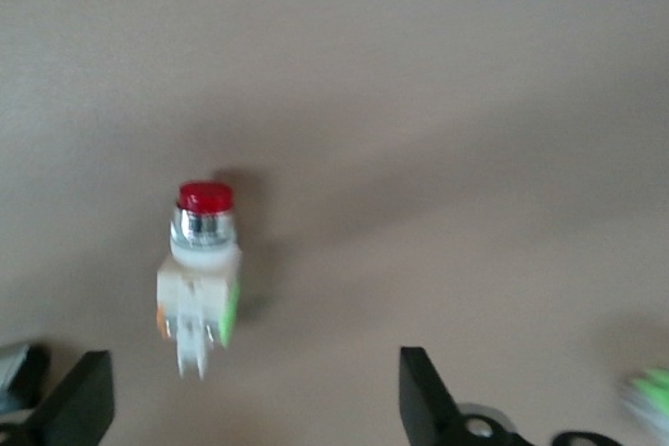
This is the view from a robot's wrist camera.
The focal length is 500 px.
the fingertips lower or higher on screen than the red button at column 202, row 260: lower
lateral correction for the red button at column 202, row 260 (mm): 27 to the left
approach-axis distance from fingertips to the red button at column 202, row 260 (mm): 46
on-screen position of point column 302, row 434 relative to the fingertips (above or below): below
